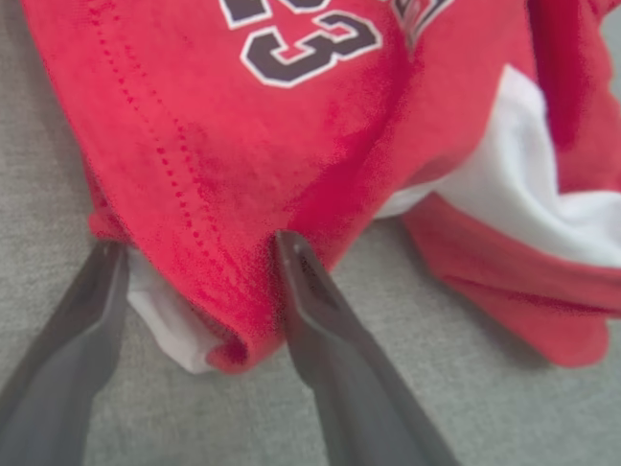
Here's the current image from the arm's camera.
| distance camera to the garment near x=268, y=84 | 0.098 meters |
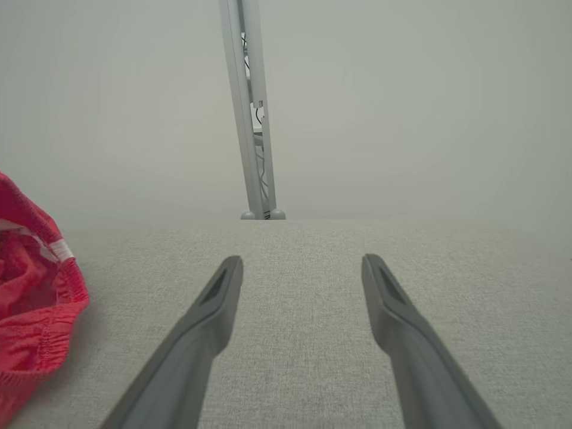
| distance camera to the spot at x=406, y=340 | 0.071 meters |
